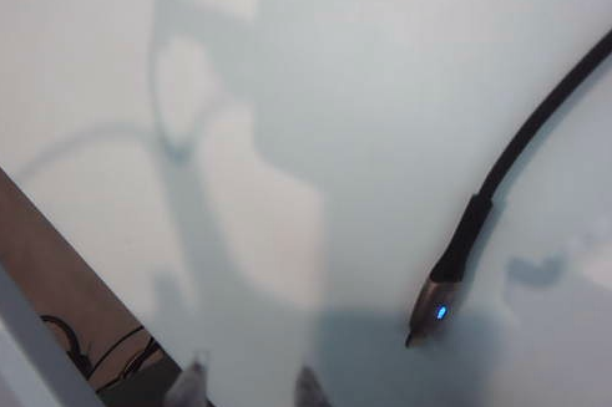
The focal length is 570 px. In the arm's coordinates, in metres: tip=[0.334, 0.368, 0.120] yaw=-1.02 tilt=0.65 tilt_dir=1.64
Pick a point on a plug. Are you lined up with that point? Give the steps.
Plug: at (444, 289)
Going straight down, the gripper lands at: (433, 221)
Error right in the image ≈ 0.008 m
Error up in the image ≈ -0.016 m
Image right, in the arm's axes = (cos(yaw), sin(yaw)) = (cos(-1.02), sin(-1.02)) = (0.523, -0.852)
Image up, in the arm's axes = (-sin(yaw), cos(yaw)) = (0.852, 0.523)
Move = error right × image right + error up × image up = 0.008 × (0.523, -0.852) + (-0.016) × (0.852, 0.523) = (-0.009, -0.015) m
New position = tip + move = (0.334, 0.368) + (-0.009, -0.015) = (0.325, 0.353) m
Length of the move = √((-0.009)² + (-0.015)²) = 0.017 m
Lined up (within 0.02 m)? 0.017 < 0.02, so yes
